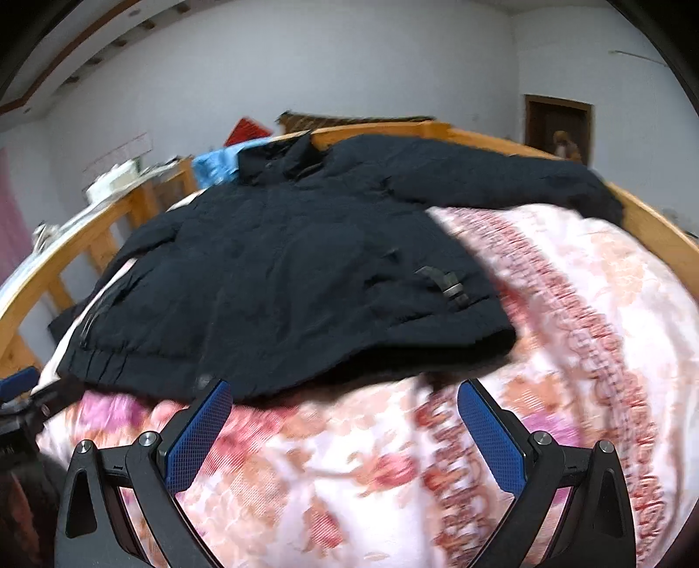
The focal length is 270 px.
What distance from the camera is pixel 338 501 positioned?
0.424 ft

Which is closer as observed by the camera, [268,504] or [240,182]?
[268,504]

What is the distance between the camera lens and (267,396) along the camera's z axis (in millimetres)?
192

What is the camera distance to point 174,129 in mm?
1740

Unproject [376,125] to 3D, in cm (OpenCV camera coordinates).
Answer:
(10.2, -58.3, 74.1)

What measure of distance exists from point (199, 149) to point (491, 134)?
2.895 m

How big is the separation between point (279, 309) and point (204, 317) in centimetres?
7.6

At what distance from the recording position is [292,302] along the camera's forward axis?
253mm

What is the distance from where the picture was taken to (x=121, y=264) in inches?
15.47

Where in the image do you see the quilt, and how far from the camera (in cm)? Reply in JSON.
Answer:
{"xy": [524, 350], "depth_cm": 19.2}

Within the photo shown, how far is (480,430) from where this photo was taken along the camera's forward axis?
0.273 feet

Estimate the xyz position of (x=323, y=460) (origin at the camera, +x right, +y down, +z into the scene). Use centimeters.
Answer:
(-1.3, 9.9, 15.0)

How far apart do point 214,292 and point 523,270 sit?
0.327 m

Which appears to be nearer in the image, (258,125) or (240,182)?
(240,182)

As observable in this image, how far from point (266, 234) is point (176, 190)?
1.029 m

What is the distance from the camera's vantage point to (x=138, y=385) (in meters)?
0.179

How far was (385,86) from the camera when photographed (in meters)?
1.810

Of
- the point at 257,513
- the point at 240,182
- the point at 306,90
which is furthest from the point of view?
the point at 306,90
